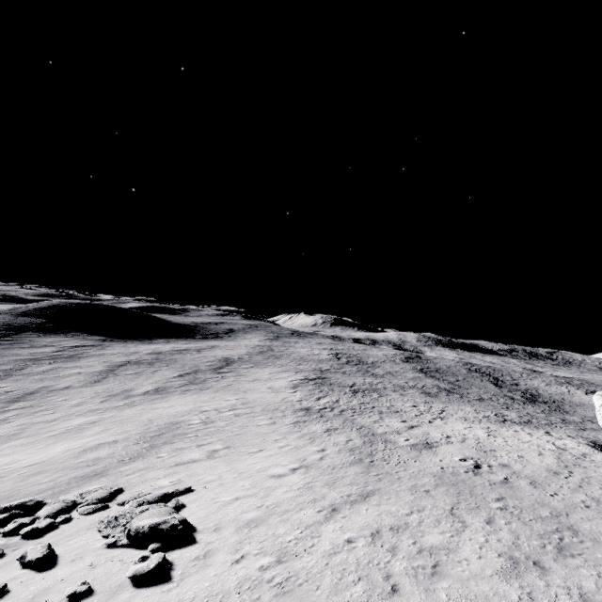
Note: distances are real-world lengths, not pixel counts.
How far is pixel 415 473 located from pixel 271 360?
174ft

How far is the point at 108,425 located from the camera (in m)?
27.6

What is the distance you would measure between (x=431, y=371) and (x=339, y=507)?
219 feet

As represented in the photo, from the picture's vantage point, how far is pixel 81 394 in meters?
38.8

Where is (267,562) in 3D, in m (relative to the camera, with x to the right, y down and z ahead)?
(-0.91, 7.13, 8.20)

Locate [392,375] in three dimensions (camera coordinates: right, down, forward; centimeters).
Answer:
(1849, 1508, 6069)

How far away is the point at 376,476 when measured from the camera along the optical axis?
14289mm

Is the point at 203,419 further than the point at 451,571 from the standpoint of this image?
Yes

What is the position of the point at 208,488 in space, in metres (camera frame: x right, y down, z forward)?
(-4.23, 8.57, 13.74)

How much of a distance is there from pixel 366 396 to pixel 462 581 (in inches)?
1348

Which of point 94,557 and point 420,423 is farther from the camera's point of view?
point 420,423

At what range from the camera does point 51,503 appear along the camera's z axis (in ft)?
42.8

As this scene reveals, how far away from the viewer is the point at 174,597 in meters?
7.20

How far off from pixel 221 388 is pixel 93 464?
23.6 metres

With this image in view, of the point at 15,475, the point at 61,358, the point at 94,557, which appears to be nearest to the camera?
the point at 94,557

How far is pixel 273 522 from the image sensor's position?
1031 centimetres

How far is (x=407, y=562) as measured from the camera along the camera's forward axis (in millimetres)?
7980

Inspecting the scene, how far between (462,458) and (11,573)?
19717 millimetres

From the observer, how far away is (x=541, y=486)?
13398 millimetres

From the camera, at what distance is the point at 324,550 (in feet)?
28.3

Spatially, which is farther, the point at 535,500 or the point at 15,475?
the point at 15,475

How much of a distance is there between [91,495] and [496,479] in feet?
61.0

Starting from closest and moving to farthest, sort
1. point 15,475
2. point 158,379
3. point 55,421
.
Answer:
point 15,475 → point 55,421 → point 158,379
